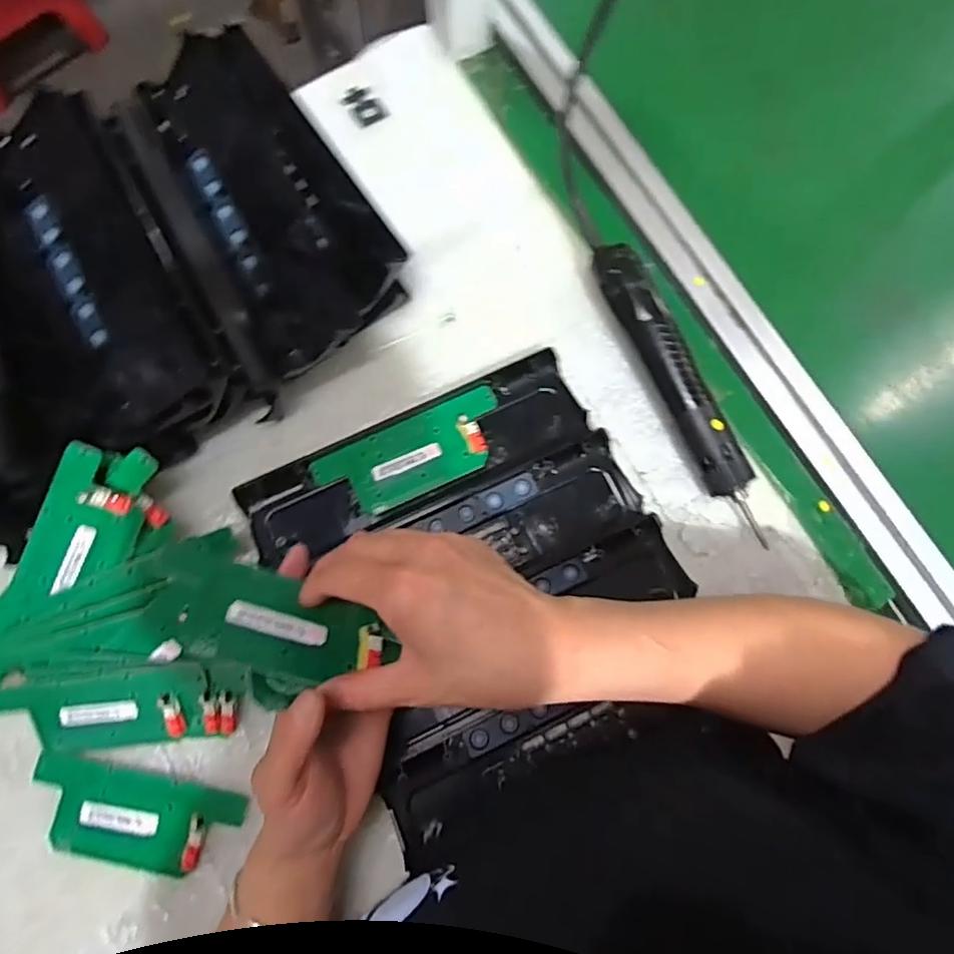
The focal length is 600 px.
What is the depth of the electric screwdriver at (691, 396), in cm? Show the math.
Edges: (604, 244), (766, 548)
Real span parallel to the image plane ≈ 24.8 cm
Span in pixels = √((766 - 604)² + (548 - 244)²) = 344 px
Depth = focal length · real span / span in pixels = 600 · 24.8 / 344 = 43.3 cm
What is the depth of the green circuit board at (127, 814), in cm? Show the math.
Edges: (32, 775), (242, 824)
Real span parallel to the image plane ≈ 13.5 cm
Span in pixels = √((242 - 32)² + (824 - 775)²) = 216 px
Depth = focal length · real span / span in pixels = 600 · 13.5 / 216 = 37.5 cm
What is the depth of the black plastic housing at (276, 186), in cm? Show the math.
Edges: (151, 83), (341, 347)
Real span parallel to the image plane ≈ 24.1 cm
Span in pixels = √((341 - 151)² + (347 - 83)²) = 325 px
Depth = focal length · real span / span in pixels = 600 · 24.1 / 325 = 44.5 cm
